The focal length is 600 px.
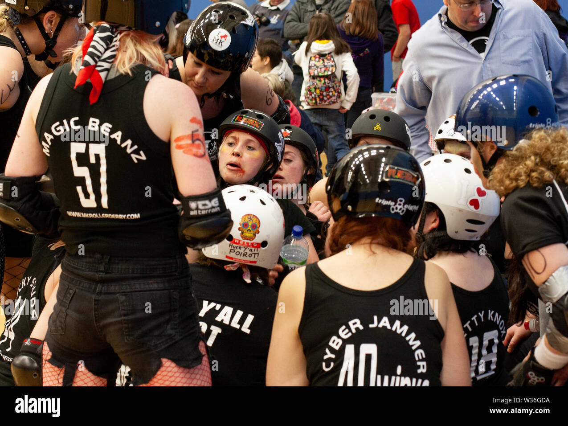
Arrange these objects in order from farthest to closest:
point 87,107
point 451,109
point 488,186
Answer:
point 451,109
point 488,186
point 87,107

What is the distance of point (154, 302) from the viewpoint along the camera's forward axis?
178 cm

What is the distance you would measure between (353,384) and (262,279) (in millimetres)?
936

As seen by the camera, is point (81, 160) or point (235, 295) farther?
point (235, 295)

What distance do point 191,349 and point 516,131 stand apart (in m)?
1.41

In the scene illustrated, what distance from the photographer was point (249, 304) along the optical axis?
2.37m

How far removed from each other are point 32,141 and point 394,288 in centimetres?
119

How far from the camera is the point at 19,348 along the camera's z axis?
2.46m

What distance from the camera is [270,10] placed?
8250 millimetres

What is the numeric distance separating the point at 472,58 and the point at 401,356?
2.45 meters

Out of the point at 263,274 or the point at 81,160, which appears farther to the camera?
the point at 263,274

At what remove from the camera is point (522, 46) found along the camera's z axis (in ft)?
11.5

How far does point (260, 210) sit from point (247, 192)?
0.13m

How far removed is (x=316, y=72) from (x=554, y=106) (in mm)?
4684

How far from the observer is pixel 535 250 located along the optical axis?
188 centimetres

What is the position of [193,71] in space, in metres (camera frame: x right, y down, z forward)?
(-0.44, -0.69, 2.92)

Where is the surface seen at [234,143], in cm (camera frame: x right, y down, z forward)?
(-27, -38, 325)

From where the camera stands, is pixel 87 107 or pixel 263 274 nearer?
pixel 87 107

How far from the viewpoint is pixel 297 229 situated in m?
3.11

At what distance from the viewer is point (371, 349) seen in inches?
68.3

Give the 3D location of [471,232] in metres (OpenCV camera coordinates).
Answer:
(0.81, 0.08, 2.58)

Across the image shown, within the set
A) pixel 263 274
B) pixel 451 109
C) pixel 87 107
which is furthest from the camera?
pixel 451 109

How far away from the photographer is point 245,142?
3214 millimetres
